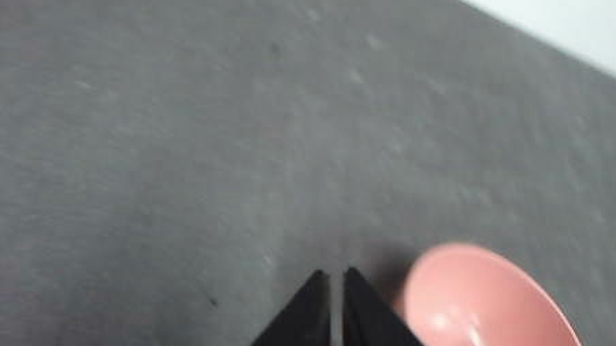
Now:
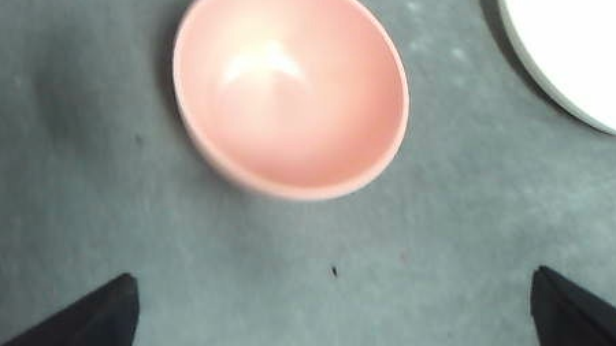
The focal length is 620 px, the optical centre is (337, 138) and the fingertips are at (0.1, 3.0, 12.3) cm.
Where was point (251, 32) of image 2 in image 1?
[462, 297]
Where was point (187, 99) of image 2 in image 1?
[414, 320]
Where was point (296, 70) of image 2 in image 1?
out of view
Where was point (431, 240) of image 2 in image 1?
out of view
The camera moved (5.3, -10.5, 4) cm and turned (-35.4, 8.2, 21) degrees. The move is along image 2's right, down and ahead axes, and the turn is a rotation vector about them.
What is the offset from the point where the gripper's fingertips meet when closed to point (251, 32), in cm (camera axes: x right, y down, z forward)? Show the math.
Match in image 1: (462, 297)
Lens distortion: small
Corrected for the turn = (462, 297) rotated by (35.4, -8.2, -21) degrees = (352, -133)
Parallax in y = -133 - 32 = -165 px
Pixels from centre = -133 - 138 = -271 px
Depth = (focal length × move down - pixels from centre × move ahead) / parallax = (620 × (-10.5) - (-271) × 4) / (-165) = (-6510 - (-1084)) / (-165) = -5426 / (-165) = 32.9 cm
Right of the camera = (x - centre x) × depth / focal length = (251 - 337) × 32.9 / 620 = -4.6 cm
Down from the camera = (y - centre y) × depth / focal length = (32 - 138) × 32.9 / 620 = -5.6 cm
Offset = (right, down, depth) - fingertips = (-4.6, -5.6, 32.9) - (0.1, 3.0, 12.3) = (-4.7, -8.6, 20.6) cm
Between the fingers? no
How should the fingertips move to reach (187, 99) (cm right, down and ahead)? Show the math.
Match in image 1: (414, 320)
Lens distortion: small
Corrected for the turn = (414, 320) rotated by (35.4, -8.2, -21) degrees = (313, -92)
Parallax in y = -92 - 99 = -191 px
Pixels from centre = -92 - 138 = -230 px
Depth = (focal length × move down - pixels from centre × move ahead) / parallax = (620 × (-10.5) - (-230) × 4) / (-191) = (-6510 - (-920)) / (-191) = -5590 / (-191) = 29.3 cm
Right of the camera = (x - centre x) × depth / focal length = (187 - 337) × 29.3 / 620 = -7.1 cm
Down from the camera = (y - centre y) × depth / focal length = (99 - 138) × 29.3 / 620 = -1.8 cm
Offset = (right, down, depth) - fingertips = (-7.1, -1.8, 29.3) - (0.1, 3.0, 12.3) = (-7.2, -4.8, 17.0) cm
Between the fingers? no
